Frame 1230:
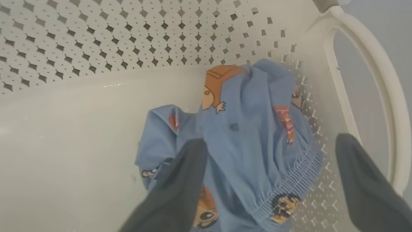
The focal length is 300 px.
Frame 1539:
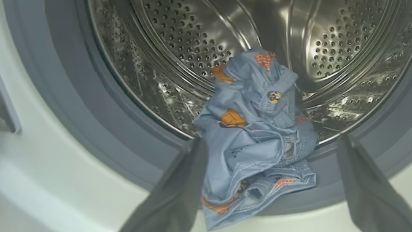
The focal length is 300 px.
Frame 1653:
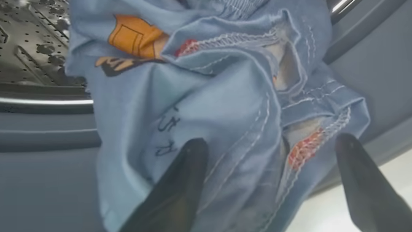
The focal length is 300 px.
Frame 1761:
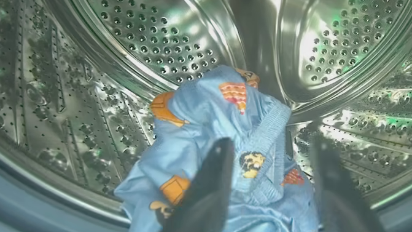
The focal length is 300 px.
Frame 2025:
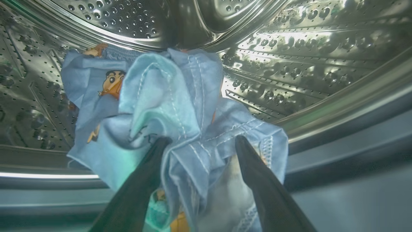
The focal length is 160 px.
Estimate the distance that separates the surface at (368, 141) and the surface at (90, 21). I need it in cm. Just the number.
39.2
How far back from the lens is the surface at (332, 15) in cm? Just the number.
19.2
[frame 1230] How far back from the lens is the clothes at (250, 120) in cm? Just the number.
18.4
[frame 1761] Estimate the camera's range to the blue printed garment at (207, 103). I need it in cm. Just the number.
19.7
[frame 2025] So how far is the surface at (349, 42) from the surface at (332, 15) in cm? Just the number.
4.8
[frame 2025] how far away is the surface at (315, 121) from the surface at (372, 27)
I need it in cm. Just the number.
16.9
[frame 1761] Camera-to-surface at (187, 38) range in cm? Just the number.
44.3
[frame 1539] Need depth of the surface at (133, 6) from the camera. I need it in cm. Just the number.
58.3
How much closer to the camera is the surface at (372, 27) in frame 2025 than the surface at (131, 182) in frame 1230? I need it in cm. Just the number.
13.6
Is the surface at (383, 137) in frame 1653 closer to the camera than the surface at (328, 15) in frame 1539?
yes
